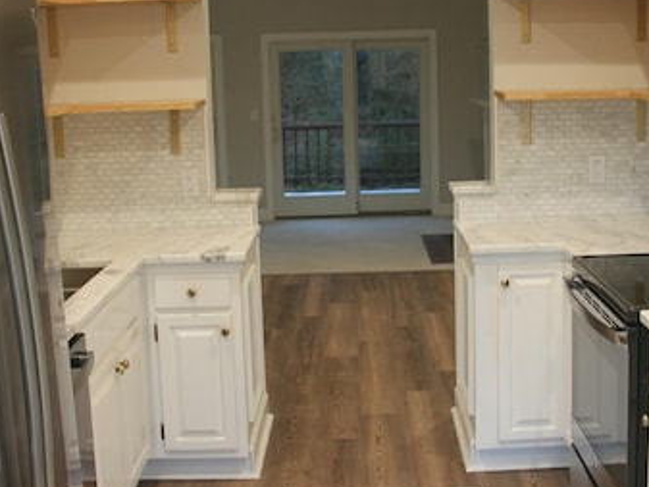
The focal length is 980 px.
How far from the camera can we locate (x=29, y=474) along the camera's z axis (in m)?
1.65

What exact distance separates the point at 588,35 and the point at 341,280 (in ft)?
11.7

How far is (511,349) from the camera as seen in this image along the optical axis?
136 inches

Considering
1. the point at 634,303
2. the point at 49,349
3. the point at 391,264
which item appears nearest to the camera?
the point at 49,349

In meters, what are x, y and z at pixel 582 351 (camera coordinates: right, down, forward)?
(0.81, 0.34, 3.06)

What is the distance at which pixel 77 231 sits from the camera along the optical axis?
13.3 feet

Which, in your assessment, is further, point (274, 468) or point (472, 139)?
point (472, 139)

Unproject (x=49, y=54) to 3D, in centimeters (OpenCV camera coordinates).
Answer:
(-111, -76, 395)

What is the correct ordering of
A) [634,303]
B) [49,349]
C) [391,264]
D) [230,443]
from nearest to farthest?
1. [49,349]
2. [634,303]
3. [230,443]
4. [391,264]

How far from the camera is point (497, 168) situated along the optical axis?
3.95m

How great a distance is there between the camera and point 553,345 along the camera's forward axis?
3444 millimetres

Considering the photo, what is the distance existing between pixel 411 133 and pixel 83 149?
6.36 metres

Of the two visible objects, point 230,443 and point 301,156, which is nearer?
point 230,443

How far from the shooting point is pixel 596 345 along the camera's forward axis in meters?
2.88

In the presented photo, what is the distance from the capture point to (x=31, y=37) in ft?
5.95

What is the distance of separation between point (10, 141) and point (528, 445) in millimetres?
2502

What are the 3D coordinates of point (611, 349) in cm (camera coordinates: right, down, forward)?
(80, 29, 270)

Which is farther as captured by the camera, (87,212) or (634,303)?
(87,212)

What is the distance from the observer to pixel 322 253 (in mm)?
8190

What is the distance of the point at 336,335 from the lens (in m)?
5.71

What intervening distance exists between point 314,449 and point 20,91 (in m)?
2.58

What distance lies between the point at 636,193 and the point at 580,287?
3.71 ft

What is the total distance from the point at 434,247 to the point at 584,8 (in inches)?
175
